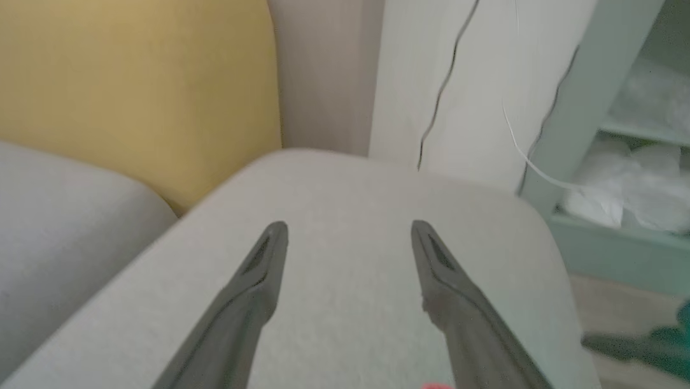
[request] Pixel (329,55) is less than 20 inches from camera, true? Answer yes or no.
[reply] no
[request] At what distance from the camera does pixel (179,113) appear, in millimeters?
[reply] 474 millimeters or so.
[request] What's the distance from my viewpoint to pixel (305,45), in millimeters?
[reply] I'd estimate 688 millimeters.
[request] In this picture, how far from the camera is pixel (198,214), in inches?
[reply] Close to 16.2 inches.
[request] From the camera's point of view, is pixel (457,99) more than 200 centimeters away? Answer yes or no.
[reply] no
